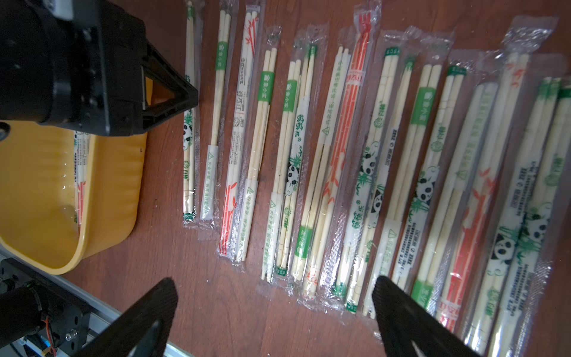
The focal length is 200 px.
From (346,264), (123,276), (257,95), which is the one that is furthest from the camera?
(123,276)

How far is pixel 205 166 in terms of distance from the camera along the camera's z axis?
21.3cm

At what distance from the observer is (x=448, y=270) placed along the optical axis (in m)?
0.15

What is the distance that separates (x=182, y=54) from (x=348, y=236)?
242mm

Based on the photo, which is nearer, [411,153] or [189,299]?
[411,153]

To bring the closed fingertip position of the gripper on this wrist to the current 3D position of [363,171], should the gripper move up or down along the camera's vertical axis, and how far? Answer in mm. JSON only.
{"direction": "up", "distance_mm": 55}

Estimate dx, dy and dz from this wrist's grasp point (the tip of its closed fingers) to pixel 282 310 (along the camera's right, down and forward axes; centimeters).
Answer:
(0.4, 7.0, 9.9)

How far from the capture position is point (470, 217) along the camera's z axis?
147 millimetres

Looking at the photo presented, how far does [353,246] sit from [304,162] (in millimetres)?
79

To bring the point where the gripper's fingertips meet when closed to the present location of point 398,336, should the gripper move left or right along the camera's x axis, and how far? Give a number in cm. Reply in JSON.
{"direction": "right", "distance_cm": 5.0}

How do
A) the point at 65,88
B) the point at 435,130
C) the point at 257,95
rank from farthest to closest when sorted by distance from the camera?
the point at 257,95 → the point at 435,130 → the point at 65,88

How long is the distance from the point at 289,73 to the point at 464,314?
227mm

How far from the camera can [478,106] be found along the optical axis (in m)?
0.15

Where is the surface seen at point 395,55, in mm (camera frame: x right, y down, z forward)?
(95, -91, 161)

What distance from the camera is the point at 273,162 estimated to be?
0.20 m

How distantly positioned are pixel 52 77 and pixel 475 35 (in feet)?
0.91

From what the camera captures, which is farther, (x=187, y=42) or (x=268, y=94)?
(x=187, y=42)

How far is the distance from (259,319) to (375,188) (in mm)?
164

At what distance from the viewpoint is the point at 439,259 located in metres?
0.15

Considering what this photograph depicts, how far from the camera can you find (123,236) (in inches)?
8.92

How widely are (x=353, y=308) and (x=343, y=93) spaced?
172 mm

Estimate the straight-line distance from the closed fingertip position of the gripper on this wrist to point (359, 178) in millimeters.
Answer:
111

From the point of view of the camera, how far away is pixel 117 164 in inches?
8.01

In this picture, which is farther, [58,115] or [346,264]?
[346,264]

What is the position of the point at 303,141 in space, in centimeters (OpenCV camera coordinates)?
(2.3, -2.9, 18.2)

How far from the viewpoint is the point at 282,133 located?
0.19m

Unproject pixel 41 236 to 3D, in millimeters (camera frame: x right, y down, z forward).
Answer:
(-288, 68, 243)
